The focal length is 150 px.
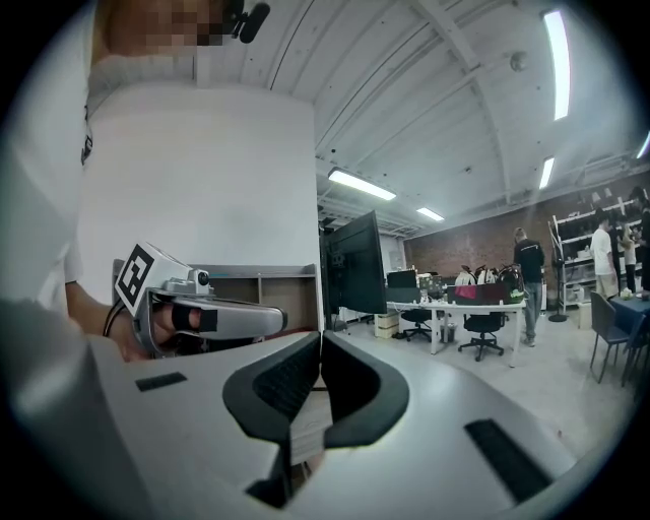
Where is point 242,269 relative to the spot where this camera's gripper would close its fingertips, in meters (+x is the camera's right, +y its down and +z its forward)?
(-0.394, 0.008, 0.562)

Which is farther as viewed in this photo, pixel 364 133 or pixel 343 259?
pixel 364 133

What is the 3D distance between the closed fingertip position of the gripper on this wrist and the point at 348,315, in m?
4.401

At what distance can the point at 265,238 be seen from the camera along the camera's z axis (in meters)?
0.758

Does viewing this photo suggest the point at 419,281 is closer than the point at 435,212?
Yes

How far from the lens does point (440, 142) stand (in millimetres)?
1504

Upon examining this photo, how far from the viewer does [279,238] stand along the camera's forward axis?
796 mm

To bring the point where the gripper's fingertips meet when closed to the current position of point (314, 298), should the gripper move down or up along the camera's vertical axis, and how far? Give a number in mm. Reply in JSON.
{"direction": "down", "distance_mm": 146}

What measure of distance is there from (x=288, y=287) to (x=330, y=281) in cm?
69.0

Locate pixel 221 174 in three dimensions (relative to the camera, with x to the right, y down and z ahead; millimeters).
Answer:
(-575, -452, 681)

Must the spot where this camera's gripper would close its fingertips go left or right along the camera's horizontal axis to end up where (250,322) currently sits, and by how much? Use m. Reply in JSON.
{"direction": "left", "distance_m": 0.061}

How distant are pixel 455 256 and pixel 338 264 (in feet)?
14.890

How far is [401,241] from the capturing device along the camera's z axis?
5196 millimetres

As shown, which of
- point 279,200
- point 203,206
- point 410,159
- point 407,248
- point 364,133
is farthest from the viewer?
point 407,248

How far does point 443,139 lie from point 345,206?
6.786 ft

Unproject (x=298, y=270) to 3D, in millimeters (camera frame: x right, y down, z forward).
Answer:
(-155, 74, 807)

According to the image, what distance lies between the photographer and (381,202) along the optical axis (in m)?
3.260

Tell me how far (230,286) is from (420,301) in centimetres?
248.7

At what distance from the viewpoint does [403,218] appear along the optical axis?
156.87 inches

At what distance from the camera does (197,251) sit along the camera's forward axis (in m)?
0.584

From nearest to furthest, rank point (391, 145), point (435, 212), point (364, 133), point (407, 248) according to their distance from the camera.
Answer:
point (364, 133) < point (391, 145) < point (435, 212) < point (407, 248)

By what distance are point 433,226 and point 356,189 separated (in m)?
3.301

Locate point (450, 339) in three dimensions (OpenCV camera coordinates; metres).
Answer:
(2.129, 1.434, 2.026)

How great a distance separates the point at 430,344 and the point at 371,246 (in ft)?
7.840

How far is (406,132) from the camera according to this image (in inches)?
57.20

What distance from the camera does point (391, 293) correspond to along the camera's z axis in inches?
102.16

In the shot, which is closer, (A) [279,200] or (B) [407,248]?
(A) [279,200]
